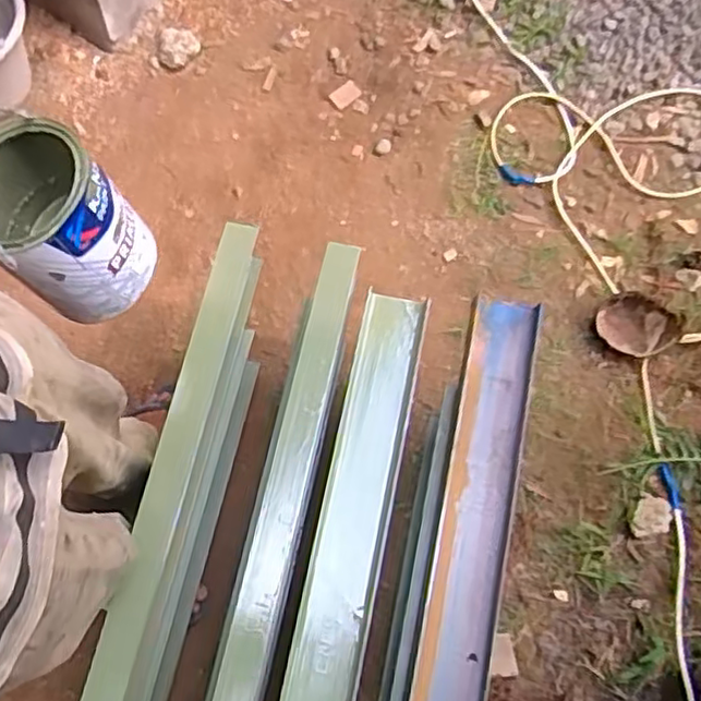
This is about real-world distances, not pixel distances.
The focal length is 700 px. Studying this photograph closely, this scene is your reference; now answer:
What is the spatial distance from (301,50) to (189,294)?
2.173ft

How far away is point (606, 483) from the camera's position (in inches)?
53.28

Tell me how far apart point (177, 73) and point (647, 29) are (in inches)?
42.53

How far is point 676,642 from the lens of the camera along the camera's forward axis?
3.990 feet

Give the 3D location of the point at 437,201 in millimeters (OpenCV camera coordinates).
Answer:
(176, -313, 1585)

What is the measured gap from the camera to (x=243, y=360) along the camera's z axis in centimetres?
115.1

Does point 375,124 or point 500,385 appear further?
point 375,124

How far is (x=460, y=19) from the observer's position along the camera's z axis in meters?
1.77

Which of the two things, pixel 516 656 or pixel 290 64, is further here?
pixel 290 64

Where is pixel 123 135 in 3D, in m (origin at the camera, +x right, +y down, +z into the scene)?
(-0.522, -0.483, 1.590)

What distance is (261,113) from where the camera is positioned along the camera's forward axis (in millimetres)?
1640

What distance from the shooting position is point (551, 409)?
1420 mm

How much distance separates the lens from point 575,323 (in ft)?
4.90

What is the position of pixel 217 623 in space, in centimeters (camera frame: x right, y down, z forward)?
(-23.6, 48.3, 117.2)

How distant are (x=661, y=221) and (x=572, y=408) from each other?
0.48 meters

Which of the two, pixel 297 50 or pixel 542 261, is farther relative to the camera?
pixel 297 50

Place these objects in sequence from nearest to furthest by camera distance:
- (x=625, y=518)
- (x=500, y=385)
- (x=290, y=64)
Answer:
(x=500, y=385) < (x=625, y=518) < (x=290, y=64)

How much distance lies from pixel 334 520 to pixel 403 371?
10.33 inches

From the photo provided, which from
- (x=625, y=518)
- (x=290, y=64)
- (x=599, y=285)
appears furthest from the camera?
(x=290, y=64)

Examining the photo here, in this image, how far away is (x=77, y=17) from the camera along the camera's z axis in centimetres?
159.0

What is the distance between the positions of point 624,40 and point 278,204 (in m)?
0.89

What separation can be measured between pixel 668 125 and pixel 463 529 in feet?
3.79

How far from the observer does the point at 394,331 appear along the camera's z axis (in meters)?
1.15
